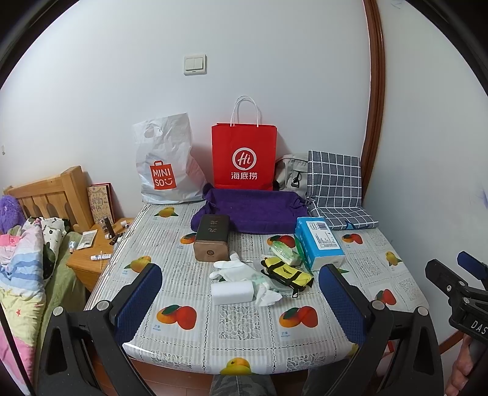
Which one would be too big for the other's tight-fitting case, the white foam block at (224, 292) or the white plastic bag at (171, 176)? the white plastic bag
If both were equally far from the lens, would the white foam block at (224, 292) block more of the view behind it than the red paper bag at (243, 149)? no
